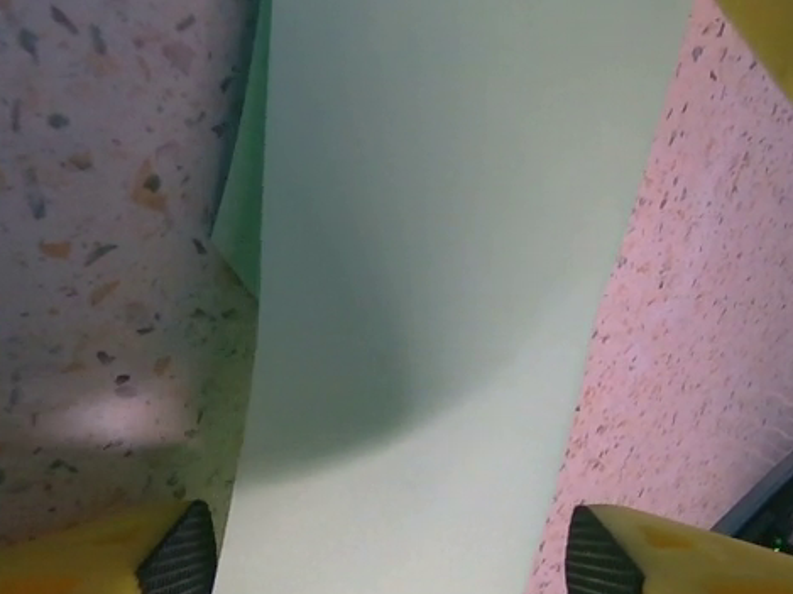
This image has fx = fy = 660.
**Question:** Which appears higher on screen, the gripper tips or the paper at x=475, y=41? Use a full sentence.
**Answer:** In the photo, the paper at x=475, y=41 appears higher than the gripper tips.

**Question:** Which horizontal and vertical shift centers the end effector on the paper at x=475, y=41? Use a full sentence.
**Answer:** The lateral and vertical move bringing the gripper in line with the paper at x=475, y=41 is 1.2 cm to the right and 6.2 cm up.

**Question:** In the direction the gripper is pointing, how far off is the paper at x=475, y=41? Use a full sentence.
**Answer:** The paper at x=475, y=41 lies ahead of the gripper tips, along the gripper axis, by 3.8 cm.

